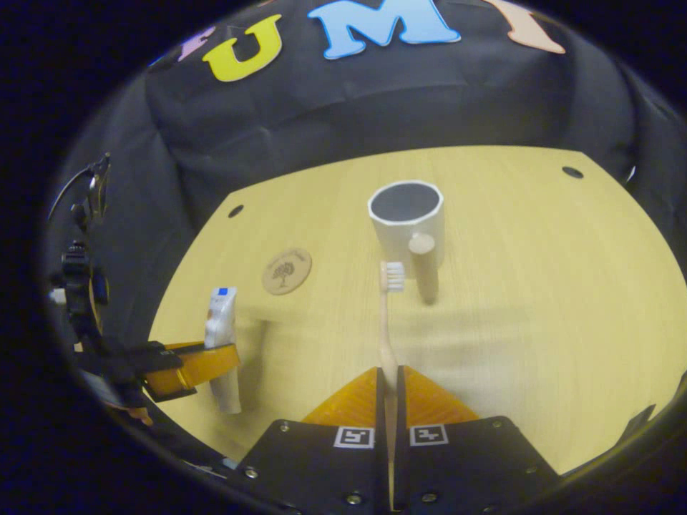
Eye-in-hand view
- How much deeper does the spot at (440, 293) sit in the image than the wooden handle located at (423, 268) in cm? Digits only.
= 6.1
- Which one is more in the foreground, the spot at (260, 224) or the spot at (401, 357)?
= spot at (401, 357)
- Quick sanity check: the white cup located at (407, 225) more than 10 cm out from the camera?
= Yes.
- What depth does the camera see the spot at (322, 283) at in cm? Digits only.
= 33.3
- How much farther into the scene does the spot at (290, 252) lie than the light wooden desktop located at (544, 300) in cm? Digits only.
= 21.1
